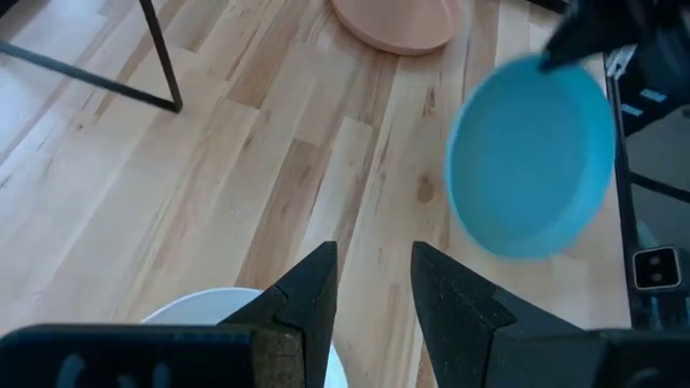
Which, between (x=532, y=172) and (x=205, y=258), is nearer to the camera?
(x=205, y=258)

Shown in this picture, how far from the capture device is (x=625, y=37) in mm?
248

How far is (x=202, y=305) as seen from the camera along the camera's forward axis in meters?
0.278

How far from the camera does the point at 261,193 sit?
0.341 meters

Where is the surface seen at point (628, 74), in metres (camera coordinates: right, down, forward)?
(0.435, -0.189, 0.535)

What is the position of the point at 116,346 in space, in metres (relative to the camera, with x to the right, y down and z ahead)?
(-0.023, 0.015, 0.035)

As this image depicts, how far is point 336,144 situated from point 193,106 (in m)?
0.155

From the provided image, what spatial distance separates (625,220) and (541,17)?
34.9 centimetres

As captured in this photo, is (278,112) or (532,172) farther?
(278,112)

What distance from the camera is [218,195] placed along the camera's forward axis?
330 mm

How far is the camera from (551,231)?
352 millimetres

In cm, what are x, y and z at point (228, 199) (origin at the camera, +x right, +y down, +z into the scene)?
(-11.3, 0.3, 33.1)

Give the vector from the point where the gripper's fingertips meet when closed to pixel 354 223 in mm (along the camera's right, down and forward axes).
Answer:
(-3, 8, 240)

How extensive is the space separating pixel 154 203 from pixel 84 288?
0.085 m

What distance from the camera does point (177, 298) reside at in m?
0.289

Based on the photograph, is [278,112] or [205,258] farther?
[278,112]

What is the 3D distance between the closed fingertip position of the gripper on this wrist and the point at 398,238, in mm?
249

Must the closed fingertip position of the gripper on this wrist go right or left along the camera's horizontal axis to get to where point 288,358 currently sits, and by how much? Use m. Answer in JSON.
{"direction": "left", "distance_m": 0.018}

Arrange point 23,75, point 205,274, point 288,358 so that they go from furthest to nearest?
1. point 23,75
2. point 205,274
3. point 288,358

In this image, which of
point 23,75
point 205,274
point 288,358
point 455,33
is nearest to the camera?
point 288,358

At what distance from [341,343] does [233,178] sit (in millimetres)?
184

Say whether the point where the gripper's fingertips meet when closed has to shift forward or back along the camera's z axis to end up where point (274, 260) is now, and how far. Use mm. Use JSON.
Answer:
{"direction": "forward", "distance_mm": 209}

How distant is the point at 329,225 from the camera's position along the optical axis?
34.3 cm

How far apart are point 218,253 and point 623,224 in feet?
1.536

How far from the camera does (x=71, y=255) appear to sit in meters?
0.284

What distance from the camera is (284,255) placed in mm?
322

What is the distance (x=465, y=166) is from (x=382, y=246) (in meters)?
0.110
